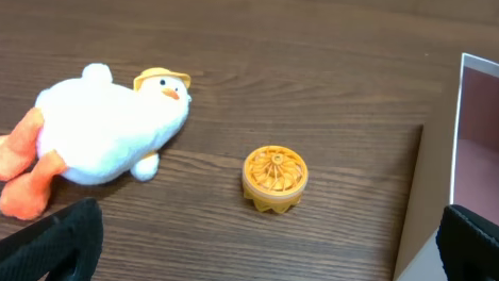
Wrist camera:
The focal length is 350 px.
**How long is a straight line from the fingertips to the small yellow round toy? Report lengths in centimeters.**
Something like 18.2 centimetres.

**How far is the box @ (485,171) beyond where the jaws currently end, along the gripper axis? Report lengths in centimeters.**
I'd say 18.2 centimetres.

**The box @ (485,171) on the left side of the tool?**
no

**I need the distance from the fingertips to the white plush duck. Report lengths in centimeters.**
Around 18.5 centimetres, I'd say.

